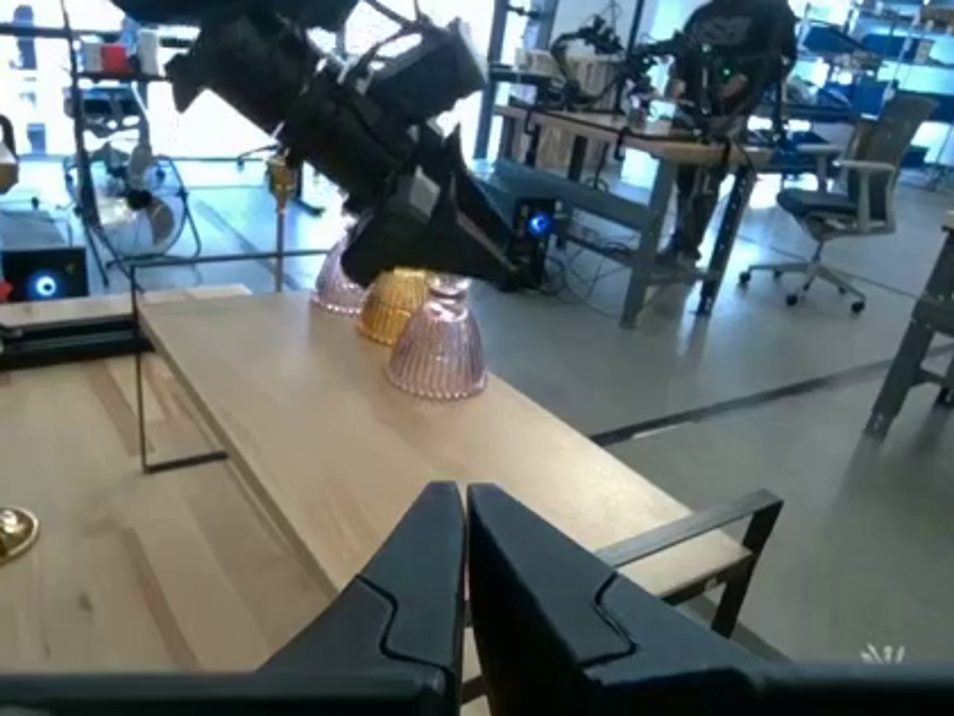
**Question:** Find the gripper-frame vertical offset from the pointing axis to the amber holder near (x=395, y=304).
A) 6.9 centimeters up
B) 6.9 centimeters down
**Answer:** B

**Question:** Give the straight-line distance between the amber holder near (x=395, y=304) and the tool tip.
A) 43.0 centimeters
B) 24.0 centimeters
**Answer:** A

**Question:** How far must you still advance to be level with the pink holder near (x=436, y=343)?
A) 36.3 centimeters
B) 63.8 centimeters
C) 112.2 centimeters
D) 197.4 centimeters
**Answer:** A

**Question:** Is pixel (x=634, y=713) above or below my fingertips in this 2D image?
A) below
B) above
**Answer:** A

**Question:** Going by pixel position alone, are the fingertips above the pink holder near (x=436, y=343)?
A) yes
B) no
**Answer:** B

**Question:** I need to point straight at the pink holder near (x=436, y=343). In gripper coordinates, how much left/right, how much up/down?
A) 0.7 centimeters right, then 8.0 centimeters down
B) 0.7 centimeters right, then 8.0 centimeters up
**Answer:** A

